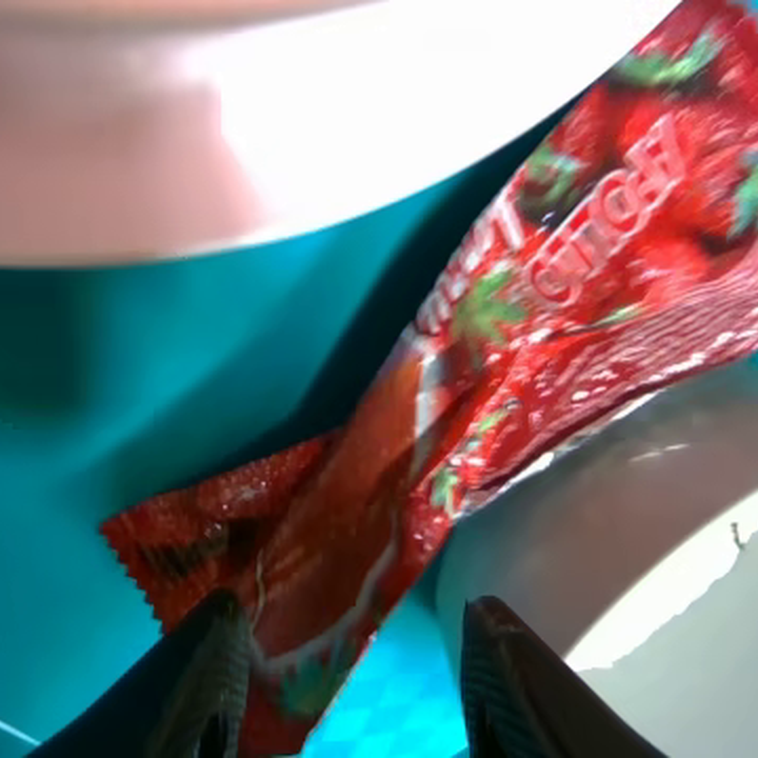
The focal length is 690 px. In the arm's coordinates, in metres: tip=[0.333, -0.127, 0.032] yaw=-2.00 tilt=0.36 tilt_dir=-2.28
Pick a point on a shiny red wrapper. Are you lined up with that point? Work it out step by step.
Shiny red wrapper: pixel (620, 281)
Spot straight below the gripper: (332, 581)
Gap right in the picture ≈ 0.047 m
Gap up in the picture ≈ 0.039 m
Picture right, in the arm's axes = (cos(yaw), sin(yaw)) = (cos(-2.00), sin(-2.00)) = (-0.416, -0.909)
Picture up, in the arm's axes = (-sin(yaw), cos(yaw)) = (0.909, -0.416)
Move = gap right × picture right + gap up × picture up = 0.047 × (-0.416, -0.909) + 0.039 × (0.909, -0.416) = (0.016, -0.059) m
New position = tip + move = (0.333, -0.127) + (0.016, -0.059) = (0.349, -0.186) m
Length of the move = √(0.016² + (-0.059)²) = 0.061 m
Lined up (within 0.02 m)? 0.061 ≥ 0.02, so no
